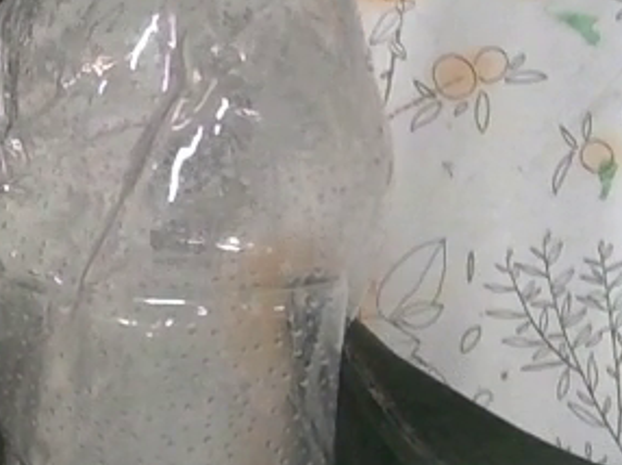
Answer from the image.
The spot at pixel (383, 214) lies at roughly 23.7cm from the camera.
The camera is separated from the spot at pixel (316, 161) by 9.1cm.
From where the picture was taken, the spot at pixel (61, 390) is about 8.8cm away.
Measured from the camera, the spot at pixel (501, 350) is 22.8cm away.
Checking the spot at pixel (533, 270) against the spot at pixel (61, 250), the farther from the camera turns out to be the spot at pixel (533, 270).
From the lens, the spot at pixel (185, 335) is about 8.6cm away.
